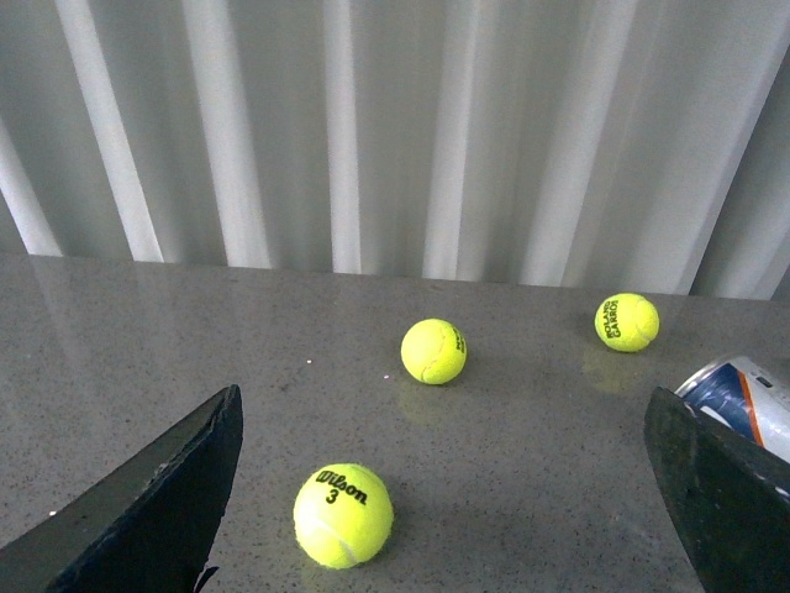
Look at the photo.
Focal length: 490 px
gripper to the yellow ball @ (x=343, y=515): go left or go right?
left
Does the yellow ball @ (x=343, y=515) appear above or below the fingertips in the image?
below
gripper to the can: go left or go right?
right
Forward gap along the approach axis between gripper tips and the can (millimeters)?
173
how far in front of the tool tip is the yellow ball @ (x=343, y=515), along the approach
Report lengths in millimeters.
132
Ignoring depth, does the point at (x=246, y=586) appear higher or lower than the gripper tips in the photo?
lower
